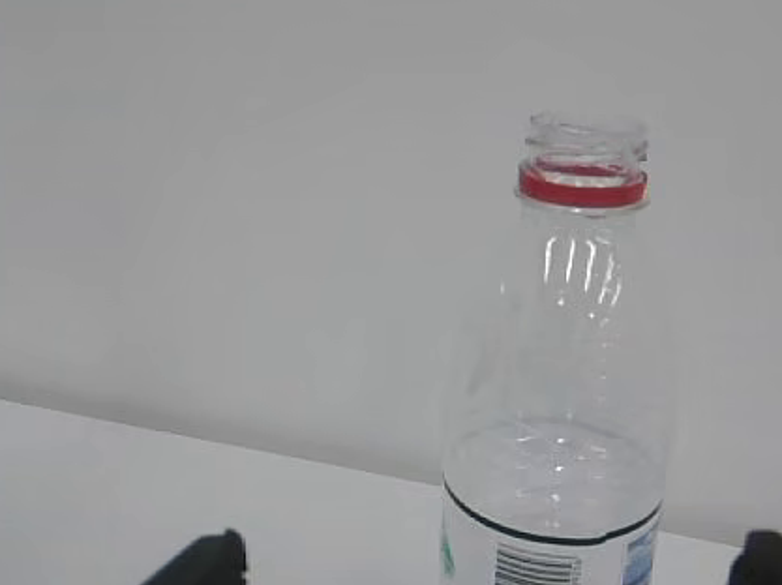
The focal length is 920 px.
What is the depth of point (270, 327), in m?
0.497
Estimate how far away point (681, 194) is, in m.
0.407
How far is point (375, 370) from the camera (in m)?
0.490
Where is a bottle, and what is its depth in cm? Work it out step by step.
Pixel: (557, 404)
Endpoints: (445, 479), (660, 493)
Apparent span = √((660 - 445)² + (493 - 479)²) = 215 px
Actual span ≈ 5.8 cm
Depth = focal length · actual span / apparent span = 920 · 5.8 / 215 = 24.8 cm
